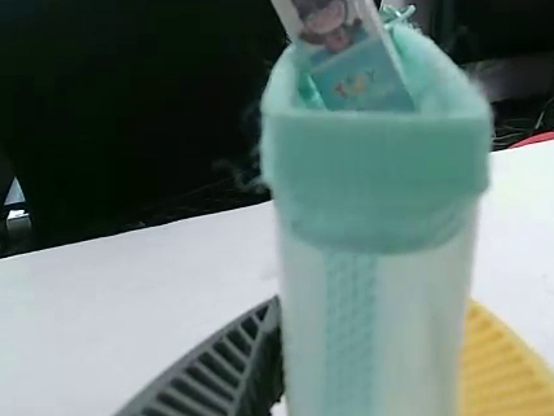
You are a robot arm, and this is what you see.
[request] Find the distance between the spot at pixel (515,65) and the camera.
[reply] 2610 millimeters
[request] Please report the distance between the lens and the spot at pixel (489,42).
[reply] 2533 millimeters
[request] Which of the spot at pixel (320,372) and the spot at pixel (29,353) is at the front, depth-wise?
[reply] the spot at pixel (320,372)
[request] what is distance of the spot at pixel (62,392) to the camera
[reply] 364 millimeters
